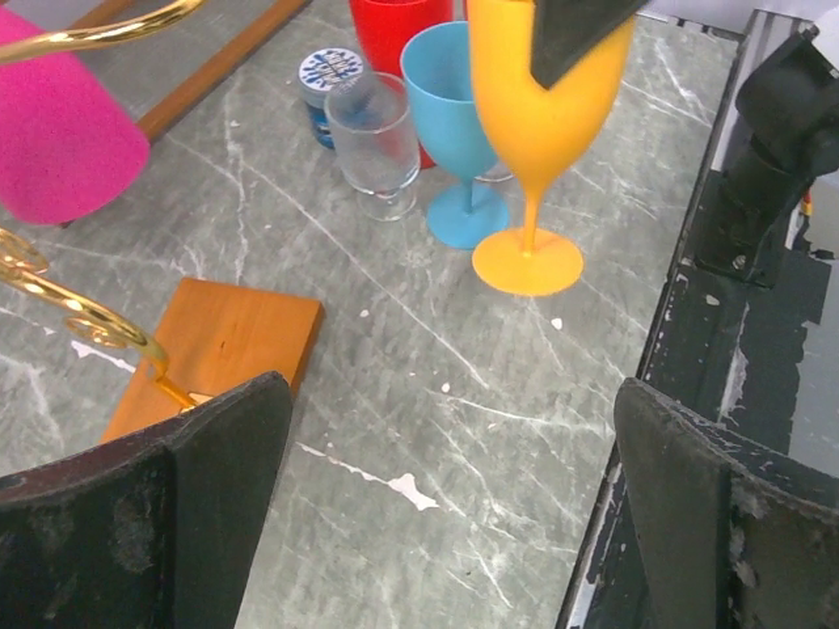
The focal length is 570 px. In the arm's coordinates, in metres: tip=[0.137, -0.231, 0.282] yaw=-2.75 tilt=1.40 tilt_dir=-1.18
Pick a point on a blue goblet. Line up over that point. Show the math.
Blue goblet: at (469, 215)
Spot straight below the gripper: (459, 537)
Error right in the image ≈ 0.002 m
Error up in the image ≈ 0.273 m
Image right, in the arm's axes = (cos(yaw), sin(yaw)) = (cos(-2.75), sin(-2.75)) = (-0.924, -0.382)
Image up, in the arm's axes = (-sin(yaw), cos(yaw)) = (0.382, -0.924)
Move = error right × image right + error up × image up = 0.002 × (-0.924, -0.382) + 0.273 × (0.382, -0.924) = (0.102, -0.253) m
Target = tip + move = (0.137, -0.231) + (0.102, -0.253) = (0.239, -0.484) m
Distance to move = √(0.102² + (-0.253)²) = 0.273 m
Lined up before the move (within 0.02 m)? 0.273 ≥ 0.02, so no
